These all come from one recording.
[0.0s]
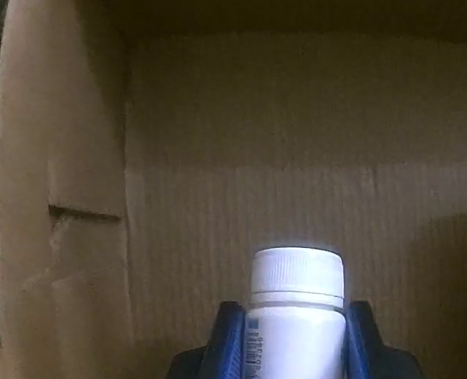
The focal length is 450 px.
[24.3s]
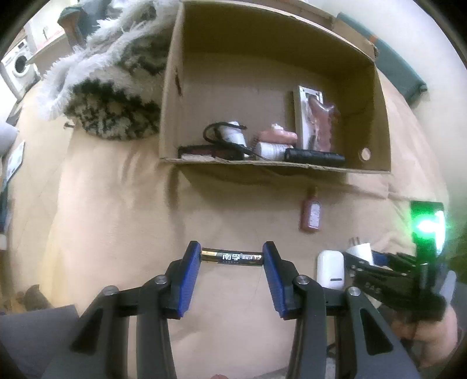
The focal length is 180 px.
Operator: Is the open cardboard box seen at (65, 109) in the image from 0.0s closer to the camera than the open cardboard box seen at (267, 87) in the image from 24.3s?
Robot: yes
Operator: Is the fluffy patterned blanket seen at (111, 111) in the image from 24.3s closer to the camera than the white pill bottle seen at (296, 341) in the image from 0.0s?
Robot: no
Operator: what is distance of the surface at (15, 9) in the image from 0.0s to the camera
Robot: about 3.3 inches
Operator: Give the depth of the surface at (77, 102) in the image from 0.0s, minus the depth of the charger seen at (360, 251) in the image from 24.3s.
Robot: -2.7 inches
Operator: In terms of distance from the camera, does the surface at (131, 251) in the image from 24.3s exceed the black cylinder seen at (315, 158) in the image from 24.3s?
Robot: no
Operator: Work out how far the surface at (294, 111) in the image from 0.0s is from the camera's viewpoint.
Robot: about 7.4 inches
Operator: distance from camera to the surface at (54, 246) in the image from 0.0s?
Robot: about 4.1 inches
